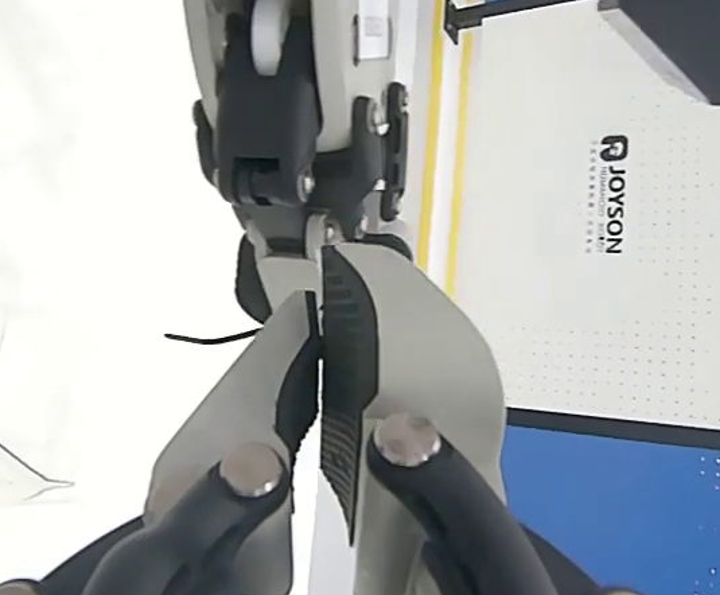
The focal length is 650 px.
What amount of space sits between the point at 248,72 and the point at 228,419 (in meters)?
0.10

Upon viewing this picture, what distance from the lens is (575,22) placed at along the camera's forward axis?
78.89 inches

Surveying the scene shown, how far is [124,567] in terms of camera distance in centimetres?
7.3

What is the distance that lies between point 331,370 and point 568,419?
6.399ft

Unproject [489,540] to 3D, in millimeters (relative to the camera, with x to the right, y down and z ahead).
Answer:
(14, 29, 78)

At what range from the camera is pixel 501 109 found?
6.845 ft

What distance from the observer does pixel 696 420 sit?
1.78 metres

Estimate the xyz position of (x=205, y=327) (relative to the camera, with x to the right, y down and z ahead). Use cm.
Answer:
(-11.5, 2.9, 46.4)

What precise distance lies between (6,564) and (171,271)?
0.614 ft

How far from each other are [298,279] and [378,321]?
0.10 metres

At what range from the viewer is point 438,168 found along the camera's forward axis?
2.15 meters

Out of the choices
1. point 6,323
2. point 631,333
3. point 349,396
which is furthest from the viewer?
point 631,333

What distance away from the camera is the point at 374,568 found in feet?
0.31

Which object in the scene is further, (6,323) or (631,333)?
(631,333)

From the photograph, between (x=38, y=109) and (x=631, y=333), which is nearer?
(x=38, y=109)

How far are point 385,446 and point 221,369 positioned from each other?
410 mm

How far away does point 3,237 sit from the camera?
0.32 m

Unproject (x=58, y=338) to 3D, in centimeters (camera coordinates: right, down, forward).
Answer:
(-17.0, 2.8, 35.7)

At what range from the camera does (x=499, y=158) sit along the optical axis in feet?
6.84

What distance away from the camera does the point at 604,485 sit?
1889mm

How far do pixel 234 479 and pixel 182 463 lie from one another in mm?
10

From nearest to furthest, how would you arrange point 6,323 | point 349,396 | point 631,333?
point 349,396
point 6,323
point 631,333
